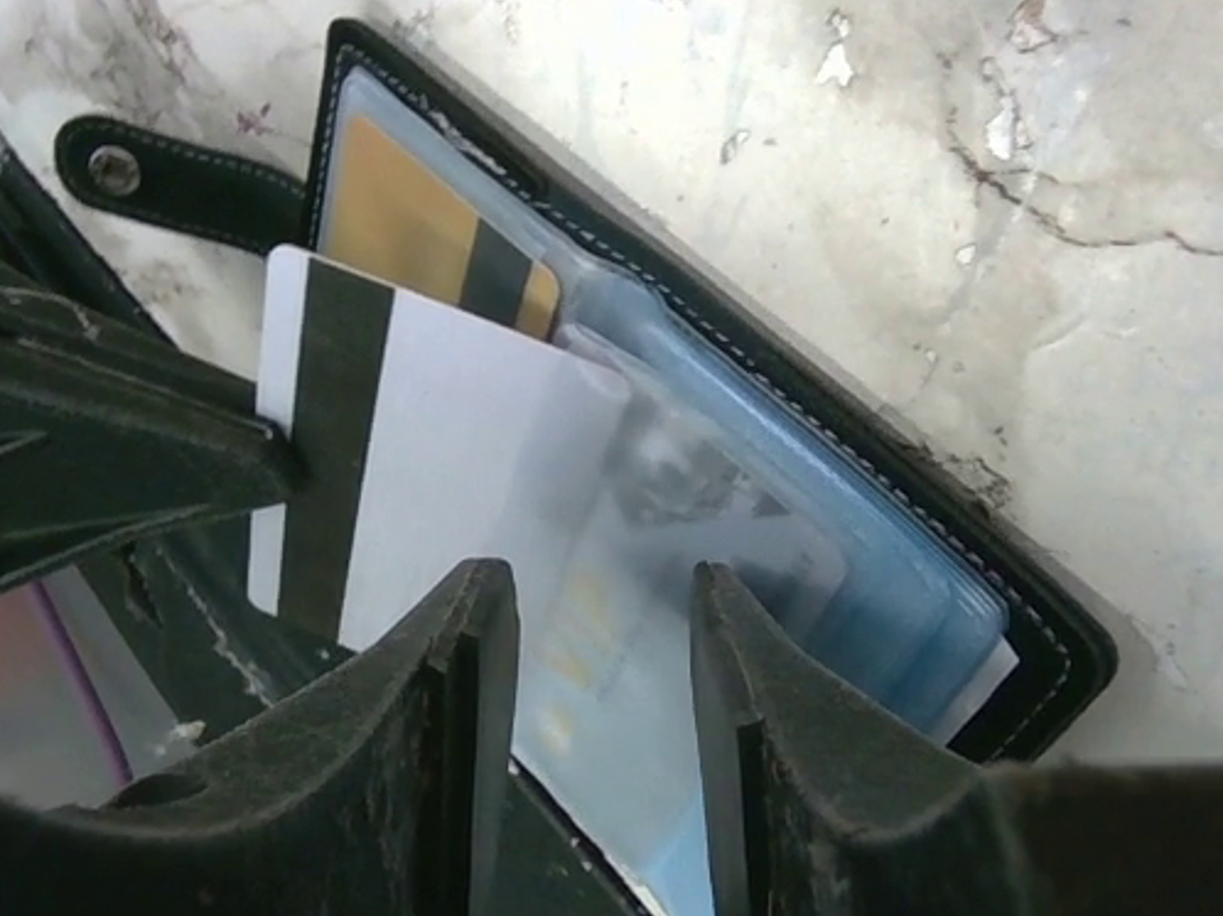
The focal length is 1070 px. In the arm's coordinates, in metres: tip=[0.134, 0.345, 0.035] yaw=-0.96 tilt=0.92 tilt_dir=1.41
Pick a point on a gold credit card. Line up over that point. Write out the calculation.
Gold credit card: pixel (411, 234)
Spot straight below the gripper: (661, 557)
Error right in the picture ≈ -0.054 m
Error up in the picture ≈ 0.044 m
Picture right, in the arm's axes = (cos(yaw), sin(yaw)) = (cos(-0.96), sin(-0.96)) = (0.574, -0.819)
Picture up, in the arm's axes = (-sin(yaw), cos(yaw)) = (0.819, 0.574)
Move = error right × picture right + error up × picture up = -0.054 × (0.574, -0.819) + 0.044 × (0.819, 0.574) = (0.005, 0.069) m
Target = tip + move = (0.134, 0.345) + (0.005, 0.069) = (0.139, 0.414) m
Distance to move = √(0.005² + 0.069²) = 0.069 m
Lined up before the move (within 0.02 m)? 0.069 ≥ 0.02, so no
